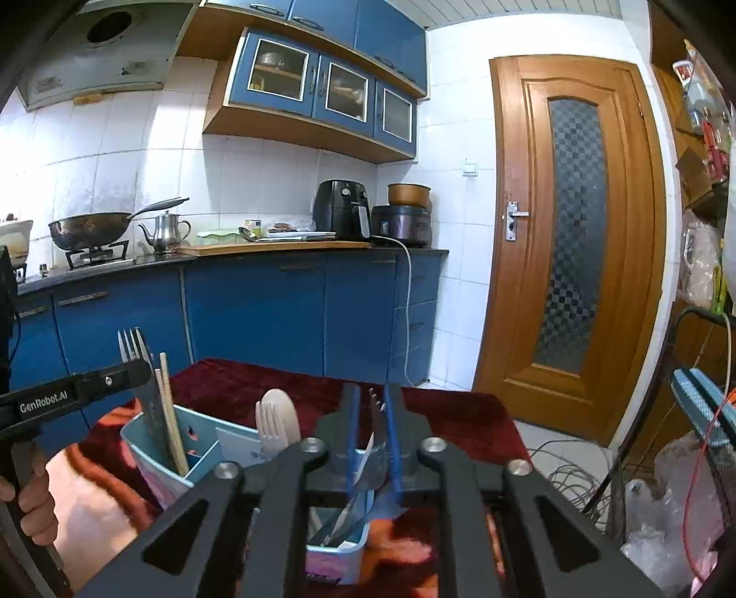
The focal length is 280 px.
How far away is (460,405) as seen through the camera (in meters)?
0.404

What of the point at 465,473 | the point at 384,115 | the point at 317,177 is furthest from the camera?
the point at 317,177

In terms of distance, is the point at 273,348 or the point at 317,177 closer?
the point at 273,348

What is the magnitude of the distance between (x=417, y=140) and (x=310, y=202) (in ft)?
2.414

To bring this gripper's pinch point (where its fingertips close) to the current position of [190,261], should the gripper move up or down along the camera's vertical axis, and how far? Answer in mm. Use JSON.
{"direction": "up", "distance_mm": 181}

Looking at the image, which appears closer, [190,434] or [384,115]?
[190,434]

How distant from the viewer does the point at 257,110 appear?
759 millimetres

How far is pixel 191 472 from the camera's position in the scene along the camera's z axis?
15.5cm

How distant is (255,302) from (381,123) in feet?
3.580

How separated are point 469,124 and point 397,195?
0.587 meters

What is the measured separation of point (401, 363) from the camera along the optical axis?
4.625ft

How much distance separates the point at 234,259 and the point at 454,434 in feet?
2.193

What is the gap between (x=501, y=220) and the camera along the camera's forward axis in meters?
1.139

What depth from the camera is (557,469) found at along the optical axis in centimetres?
88.2

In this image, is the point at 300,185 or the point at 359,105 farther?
the point at 300,185

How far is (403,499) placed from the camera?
0.066 meters

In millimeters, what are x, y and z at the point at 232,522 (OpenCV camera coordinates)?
(-34, 51, 51)

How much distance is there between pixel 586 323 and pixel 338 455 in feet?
4.333

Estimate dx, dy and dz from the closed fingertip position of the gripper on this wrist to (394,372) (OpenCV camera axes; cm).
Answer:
(12.8, 22.9, 125.7)

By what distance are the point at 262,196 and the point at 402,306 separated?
0.845m

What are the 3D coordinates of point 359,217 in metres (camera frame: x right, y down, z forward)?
(-0.042, -0.431, 1.144)

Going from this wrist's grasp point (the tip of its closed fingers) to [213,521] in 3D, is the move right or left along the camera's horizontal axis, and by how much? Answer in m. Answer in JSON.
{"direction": "left", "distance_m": 0.037}

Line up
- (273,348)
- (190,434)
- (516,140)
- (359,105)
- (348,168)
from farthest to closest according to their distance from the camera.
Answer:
(348,168), (359,105), (516,140), (273,348), (190,434)

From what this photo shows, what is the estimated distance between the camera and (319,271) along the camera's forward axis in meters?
0.917

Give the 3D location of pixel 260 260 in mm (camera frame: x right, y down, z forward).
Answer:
(-308, -167, 749)

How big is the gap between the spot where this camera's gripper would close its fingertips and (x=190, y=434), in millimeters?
180

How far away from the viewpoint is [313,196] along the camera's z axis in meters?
1.372
